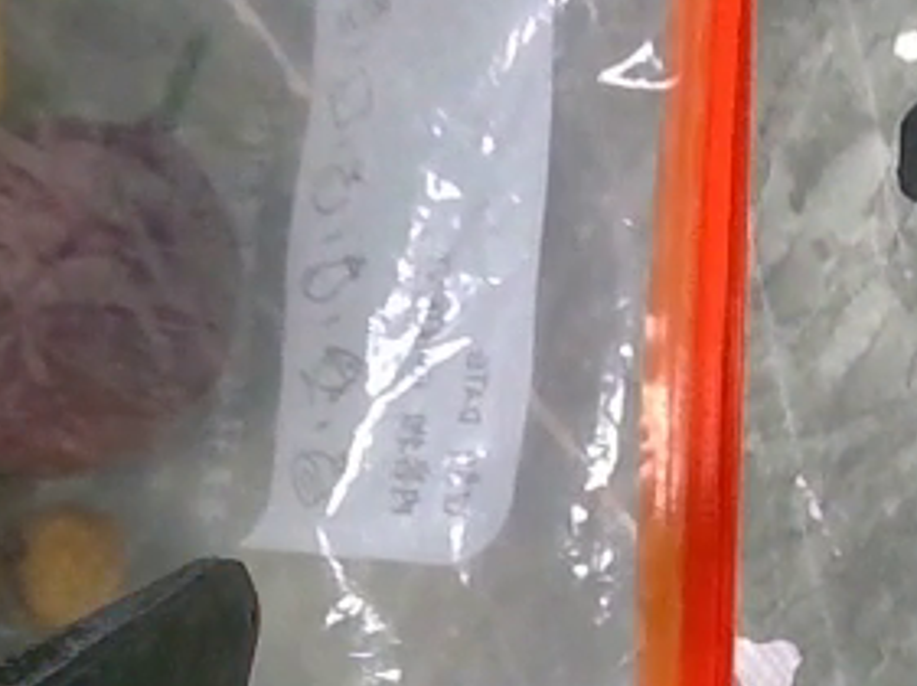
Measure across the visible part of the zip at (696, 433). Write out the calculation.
Real size ≈ 1.6 cm
Edges: (639, 432), (741, 435)
Apparent size = √((741 - 639)² + (435 - 432)²) = 102 px
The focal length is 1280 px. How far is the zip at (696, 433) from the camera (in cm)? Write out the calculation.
Depth = focal length × real size / apparent size = 1280 × 1.6 / 102 = 20.1 cm
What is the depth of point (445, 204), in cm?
26.4
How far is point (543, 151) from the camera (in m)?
0.269
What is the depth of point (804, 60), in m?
0.284
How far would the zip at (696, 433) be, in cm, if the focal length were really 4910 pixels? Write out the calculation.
Depth = focal length × real size / apparent size = 4910 × 1.6 / 102 = 77.0 cm
